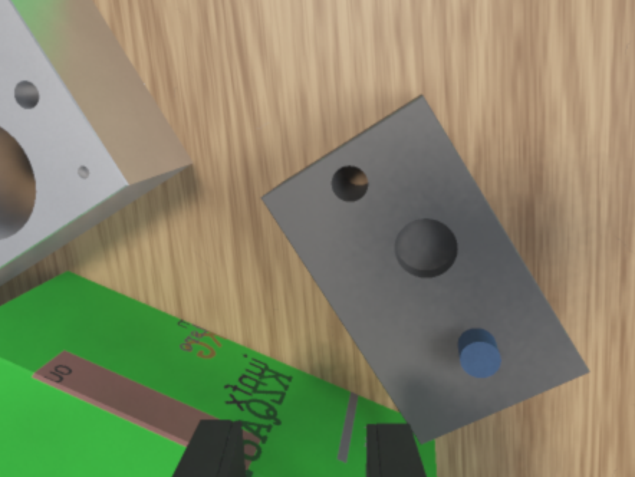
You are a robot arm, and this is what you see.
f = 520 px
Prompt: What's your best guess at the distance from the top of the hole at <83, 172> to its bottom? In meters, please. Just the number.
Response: 0.004

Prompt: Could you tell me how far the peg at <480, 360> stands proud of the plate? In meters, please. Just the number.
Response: 0.010

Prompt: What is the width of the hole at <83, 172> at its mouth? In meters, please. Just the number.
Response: 0.004

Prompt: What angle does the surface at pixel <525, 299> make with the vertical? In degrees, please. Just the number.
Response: 90

